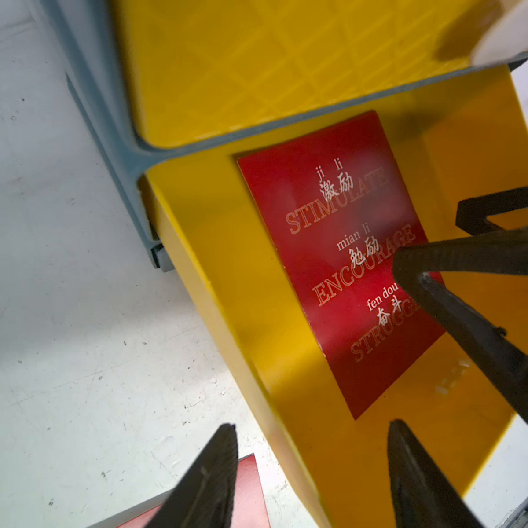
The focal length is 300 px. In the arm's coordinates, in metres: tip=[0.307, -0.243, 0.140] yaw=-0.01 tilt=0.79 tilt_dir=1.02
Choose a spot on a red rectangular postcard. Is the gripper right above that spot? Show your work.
Red rectangular postcard: at (325, 182)
Spot straight below the gripper: (224, 375)
Offset right in the image: about 0.032 m
Offset up in the image: about 0.104 m
Image right, in the arm's axes = (cos(yaw), sin(yaw)) = (cos(-0.01), sin(-0.01)) = (1.000, -0.010)
Image up, in the arm's axes = (-sin(yaw), cos(yaw)) = (0.010, 1.000)
Move = offset right * image right + offset up * image up = 0.032 * (1.000, -0.010) + 0.104 * (0.010, 1.000) = (0.033, 0.104) m
Target = tip + move = (0.307, -0.243) + (0.033, 0.104) = (0.340, -0.139) m
Distance to move = sqrt(0.033^2 + 0.104^2) = 0.109 m
Lined up (within 0.02 m)? 0.109 >= 0.02, so no
